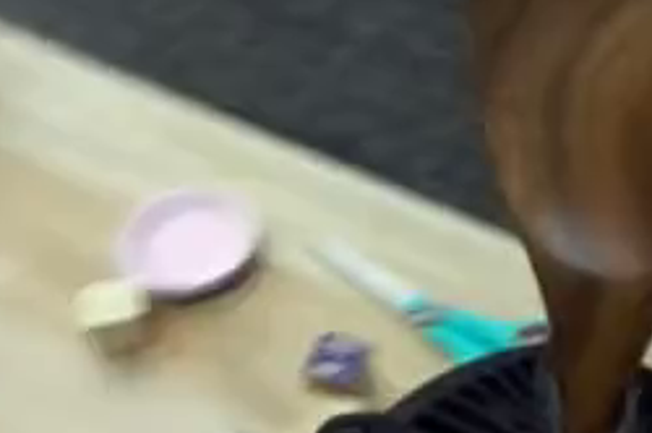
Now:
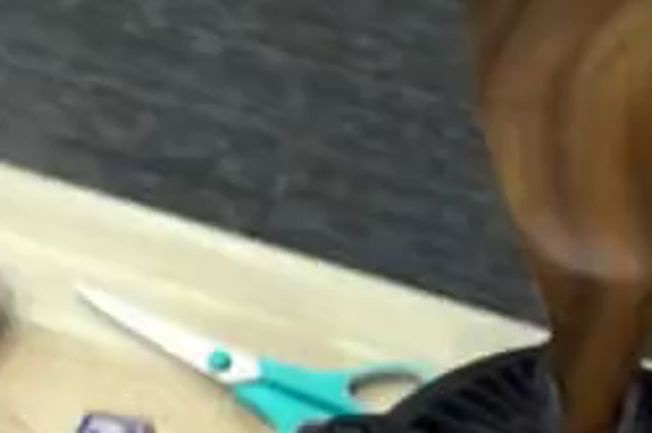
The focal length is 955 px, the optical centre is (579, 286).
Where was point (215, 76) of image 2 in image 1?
[366, 61]
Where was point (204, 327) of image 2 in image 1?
[407, 277]
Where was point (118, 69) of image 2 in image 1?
[282, 48]
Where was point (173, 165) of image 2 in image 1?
[325, 140]
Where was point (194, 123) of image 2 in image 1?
[346, 103]
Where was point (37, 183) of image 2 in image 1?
[280, 153]
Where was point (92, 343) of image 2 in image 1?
[322, 281]
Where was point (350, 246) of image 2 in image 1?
hidden
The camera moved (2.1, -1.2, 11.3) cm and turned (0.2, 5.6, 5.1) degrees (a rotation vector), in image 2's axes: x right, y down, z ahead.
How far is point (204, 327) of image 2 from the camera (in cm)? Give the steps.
In image 1: (407, 277)
Lens distortion: small
Without the rotation = (407, 277) rotated by (-0.2, -5.6, -5.1) degrees = (309, 300)
Shift in x = 309 − 204 = 105 px
Pixels from centre = 309 − 579 = -270 px
Depth = (focal length × move right − pixels from centre × move ahead) ÷ shift = (955 × 2.1 − (-270) × 11.3) ÷ 105 = (2005.5 − (-3051)) ÷ 105 = 5056.5 ÷ 105 = 48.2 cm
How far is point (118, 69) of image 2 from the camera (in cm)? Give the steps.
In image 1: (282, 48)
Lens distortion: small
Without the rotation = (282, 48) rotated by (-0.2, -5.6, -5.1) degrees = (156, 75)
Shift in x = 156 − 118 = 38 px
Pixels from centre = 156 − 579 = -423 px
Depth = (focal length × move right − pixels from centre × move ahead) ÷ shift = (955 × 2.1 − (-423) × 11.3) ÷ 38 = (2005.5 − (-4779.9)) ÷ 38 = 6785.4 ÷ 38 = 178.6 cm
